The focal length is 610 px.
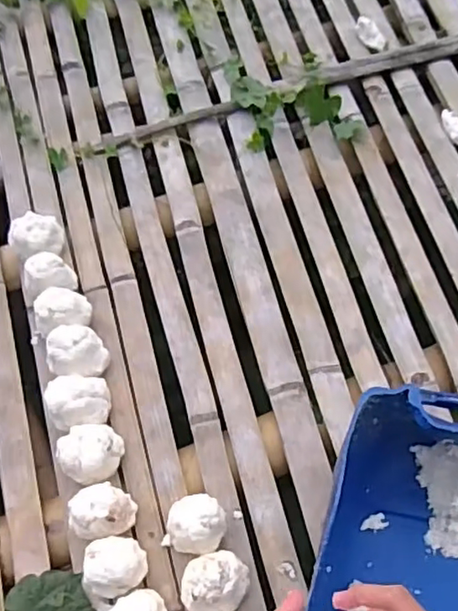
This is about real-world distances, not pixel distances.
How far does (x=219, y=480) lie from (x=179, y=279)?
30.6 cm

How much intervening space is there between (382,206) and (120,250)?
0.39 metres

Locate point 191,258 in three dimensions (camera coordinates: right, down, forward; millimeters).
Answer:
(-53, -62, 928)

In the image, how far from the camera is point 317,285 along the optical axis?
34.54 inches

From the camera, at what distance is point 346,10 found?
3.814 feet

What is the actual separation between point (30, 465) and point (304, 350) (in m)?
0.39

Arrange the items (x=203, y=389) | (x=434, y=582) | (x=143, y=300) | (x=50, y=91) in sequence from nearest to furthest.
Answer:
(x=434, y=582)
(x=203, y=389)
(x=143, y=300)
(x=50, y=91)

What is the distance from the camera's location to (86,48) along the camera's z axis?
1170 mm

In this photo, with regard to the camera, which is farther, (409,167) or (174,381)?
(409,167)

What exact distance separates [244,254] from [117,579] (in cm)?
48.7

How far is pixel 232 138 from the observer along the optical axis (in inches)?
40.55

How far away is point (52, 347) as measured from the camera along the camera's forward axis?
2.628ft

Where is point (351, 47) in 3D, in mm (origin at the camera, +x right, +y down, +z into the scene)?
(209, -418, 1109)

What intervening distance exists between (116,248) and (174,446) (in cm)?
32.3

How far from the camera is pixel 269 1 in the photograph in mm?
1184

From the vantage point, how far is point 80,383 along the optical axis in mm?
764

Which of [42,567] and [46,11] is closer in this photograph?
[42,567]

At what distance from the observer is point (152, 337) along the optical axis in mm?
859

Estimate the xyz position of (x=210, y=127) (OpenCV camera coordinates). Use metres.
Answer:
(-0.026, -0.273, 1.051)

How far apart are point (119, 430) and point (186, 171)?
0.43 meters

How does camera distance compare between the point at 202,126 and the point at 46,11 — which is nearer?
the point at 202,126

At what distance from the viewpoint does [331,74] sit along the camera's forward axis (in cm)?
107.6

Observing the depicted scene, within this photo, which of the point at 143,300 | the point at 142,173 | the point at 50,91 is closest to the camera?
the point at 143,300
